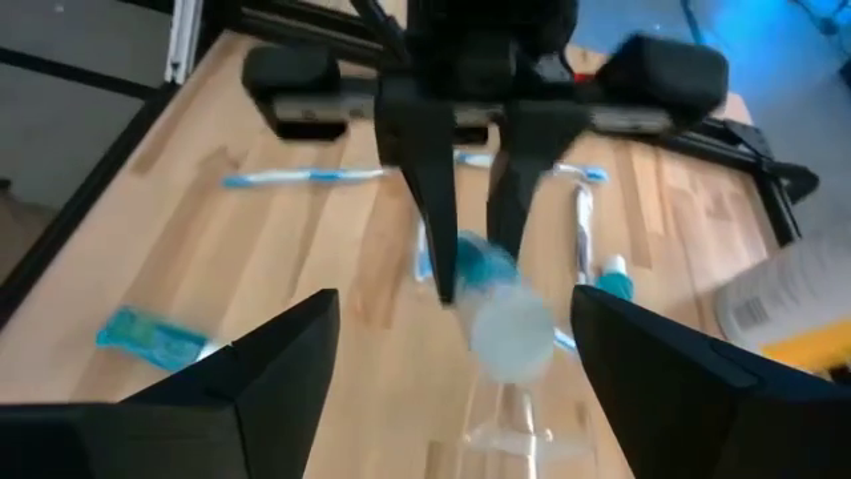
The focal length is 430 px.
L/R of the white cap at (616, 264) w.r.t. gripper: Right.
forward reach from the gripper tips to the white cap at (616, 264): 30.1 centimeters.
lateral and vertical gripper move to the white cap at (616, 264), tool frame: Right 18.3 centimeters; down 12.4 centimeters.
